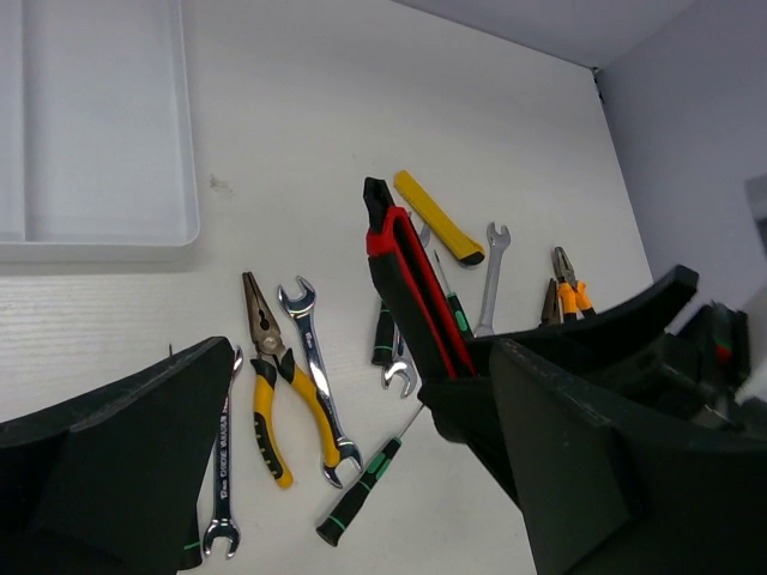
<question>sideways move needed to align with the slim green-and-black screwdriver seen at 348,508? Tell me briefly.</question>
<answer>2 centimetres to the left or so.</answer>
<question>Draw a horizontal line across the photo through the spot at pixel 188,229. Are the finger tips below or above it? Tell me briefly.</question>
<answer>In the photo, the finger tips are below the spot at pixel 188,229.</answer>
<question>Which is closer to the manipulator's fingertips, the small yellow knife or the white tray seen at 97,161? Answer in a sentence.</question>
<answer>My pick is the white tray.</answer>
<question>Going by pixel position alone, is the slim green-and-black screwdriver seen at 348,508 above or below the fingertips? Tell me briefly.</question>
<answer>The slim green-and-black screwdriver seen at 348,508 appears below the fingertips in the image.</answer>
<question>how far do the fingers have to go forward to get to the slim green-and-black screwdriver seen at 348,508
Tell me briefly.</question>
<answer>The slim green-and-black screwdriver seen at 348,508: 2 centimetres.</answer>
